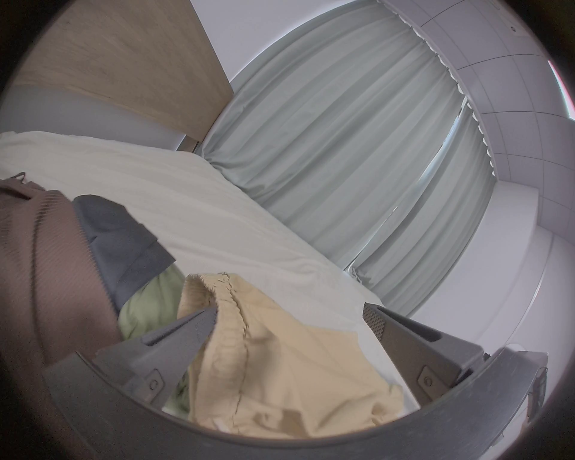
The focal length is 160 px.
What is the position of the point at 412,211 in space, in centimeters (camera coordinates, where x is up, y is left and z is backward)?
(16.2, -108.1, -111.3)

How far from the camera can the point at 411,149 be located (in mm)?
947

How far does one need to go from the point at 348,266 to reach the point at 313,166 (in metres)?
0.855

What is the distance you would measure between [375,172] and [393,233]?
57.0cm

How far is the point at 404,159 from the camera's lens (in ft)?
3.196

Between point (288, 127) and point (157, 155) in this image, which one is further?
point (288, 127)

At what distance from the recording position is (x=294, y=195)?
3.379 ft

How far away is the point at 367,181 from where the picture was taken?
1.016 m

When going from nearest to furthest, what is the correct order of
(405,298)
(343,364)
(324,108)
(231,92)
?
1. (343,364)
2. (231,92)
3. (324,108)
4. (405,298)

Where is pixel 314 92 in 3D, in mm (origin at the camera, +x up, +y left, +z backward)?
(900, -175, -801)

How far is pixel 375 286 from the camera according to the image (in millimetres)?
1365

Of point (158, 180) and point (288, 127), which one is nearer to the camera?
point (158, 180)

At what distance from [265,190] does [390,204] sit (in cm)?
97.0

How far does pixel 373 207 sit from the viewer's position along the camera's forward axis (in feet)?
3.568

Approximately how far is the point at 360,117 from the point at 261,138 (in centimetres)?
70.4

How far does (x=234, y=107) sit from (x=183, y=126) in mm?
362

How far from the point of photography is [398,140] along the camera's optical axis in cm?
92.6

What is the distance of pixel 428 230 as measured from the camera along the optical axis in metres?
1.183

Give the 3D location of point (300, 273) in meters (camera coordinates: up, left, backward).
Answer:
(-0.148, -0.044, -0.522)

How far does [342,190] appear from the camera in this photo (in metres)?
1.027

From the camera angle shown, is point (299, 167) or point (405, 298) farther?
point (405, 298)

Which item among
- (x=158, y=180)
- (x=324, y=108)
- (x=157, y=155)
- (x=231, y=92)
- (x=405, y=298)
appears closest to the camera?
(x=158, y=180)

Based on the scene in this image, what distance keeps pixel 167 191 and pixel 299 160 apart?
2.685 feet
